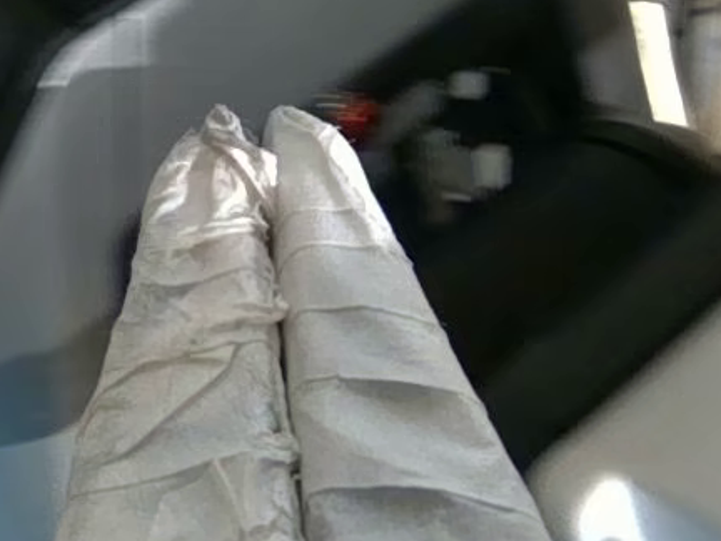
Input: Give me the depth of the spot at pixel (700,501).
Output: It's about 330mm away.
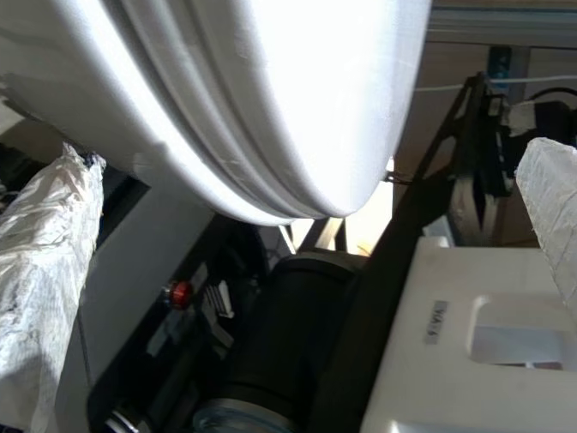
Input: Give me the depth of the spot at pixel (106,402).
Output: It's about 475mm away.
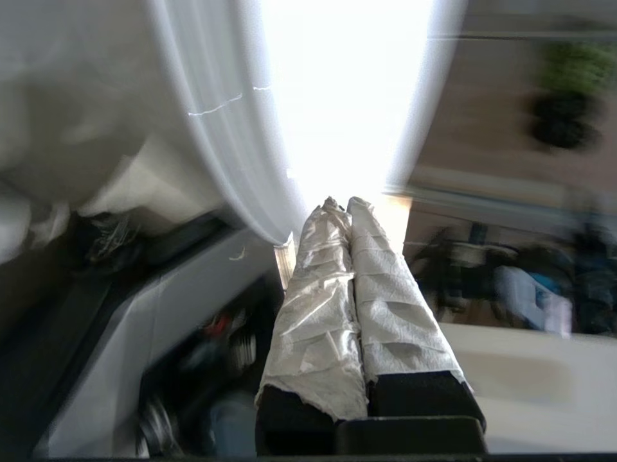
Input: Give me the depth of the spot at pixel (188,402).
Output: It's about 588mm away.
